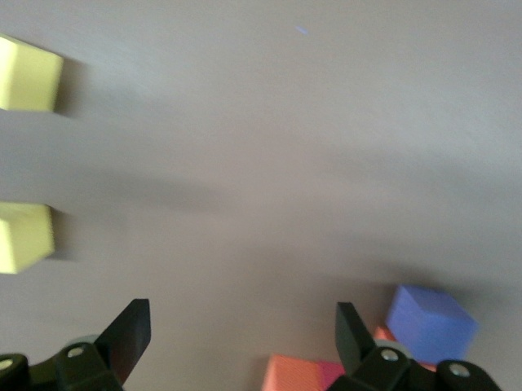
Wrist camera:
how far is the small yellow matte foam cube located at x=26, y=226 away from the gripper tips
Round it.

12 inches

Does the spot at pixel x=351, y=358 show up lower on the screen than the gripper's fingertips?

yes

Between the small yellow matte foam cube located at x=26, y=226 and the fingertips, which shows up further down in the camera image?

the fingertips

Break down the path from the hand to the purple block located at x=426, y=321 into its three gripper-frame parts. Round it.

7 inches right, then 3 inches down, then 6 inches forward

